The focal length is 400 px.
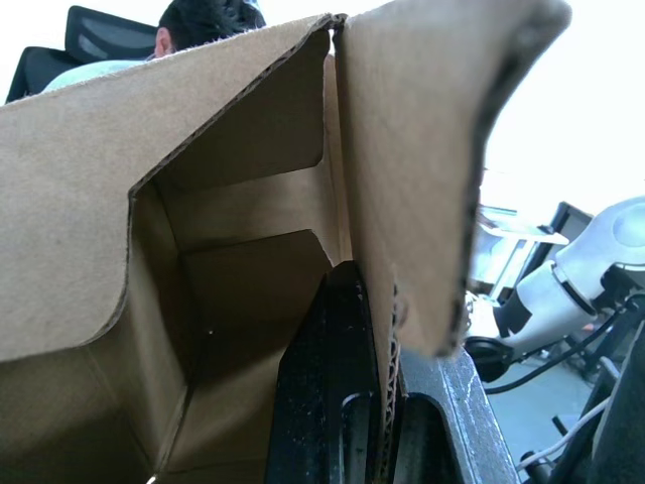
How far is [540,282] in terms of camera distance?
36.7cm

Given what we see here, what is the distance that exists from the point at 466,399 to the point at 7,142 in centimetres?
7.9

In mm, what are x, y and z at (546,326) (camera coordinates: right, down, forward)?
(204, 79, 359)

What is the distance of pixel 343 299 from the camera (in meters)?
0.075

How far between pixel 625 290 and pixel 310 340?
1.134ft

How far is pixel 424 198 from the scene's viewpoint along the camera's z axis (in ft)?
0.175

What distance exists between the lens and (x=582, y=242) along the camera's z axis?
34.9 cm

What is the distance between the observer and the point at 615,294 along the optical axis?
12.62 inches

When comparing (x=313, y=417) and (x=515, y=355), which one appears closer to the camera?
(x=313, y=417)

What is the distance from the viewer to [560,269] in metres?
0.356

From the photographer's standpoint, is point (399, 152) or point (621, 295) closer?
point (399, 152)

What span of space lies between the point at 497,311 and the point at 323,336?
0.387m

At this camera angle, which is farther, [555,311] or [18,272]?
[555,311]

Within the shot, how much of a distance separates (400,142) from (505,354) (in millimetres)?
377

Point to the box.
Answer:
(233,273)

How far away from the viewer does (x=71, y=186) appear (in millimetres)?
54

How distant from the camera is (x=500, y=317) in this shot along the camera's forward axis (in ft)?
1.300

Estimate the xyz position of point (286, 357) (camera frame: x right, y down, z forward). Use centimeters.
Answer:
(-0.6, 2.0, 6.6)
